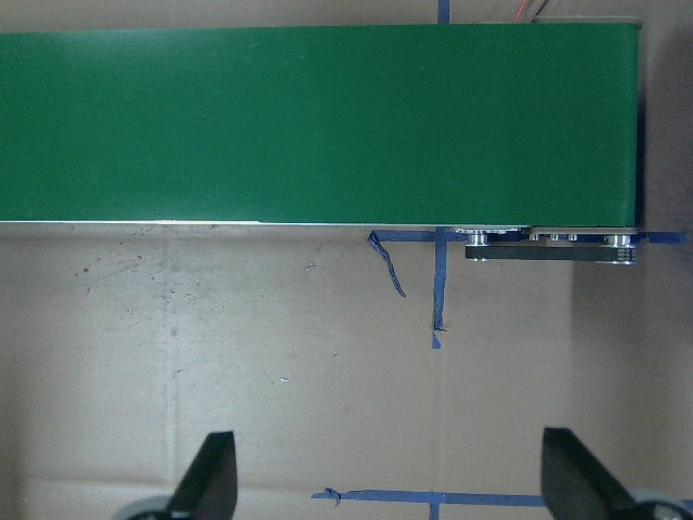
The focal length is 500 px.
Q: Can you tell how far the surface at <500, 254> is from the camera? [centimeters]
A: about 39.7 centimeters
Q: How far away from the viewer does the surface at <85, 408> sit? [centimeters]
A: about 47.8 centimeters
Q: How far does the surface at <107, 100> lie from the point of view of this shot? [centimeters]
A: about 39.0 centimeters
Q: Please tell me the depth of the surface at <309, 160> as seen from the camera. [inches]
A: about 15.1 inches
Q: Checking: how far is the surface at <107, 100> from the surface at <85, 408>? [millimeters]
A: about 290 millimeters
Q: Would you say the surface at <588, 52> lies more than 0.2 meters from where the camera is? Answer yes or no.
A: yes
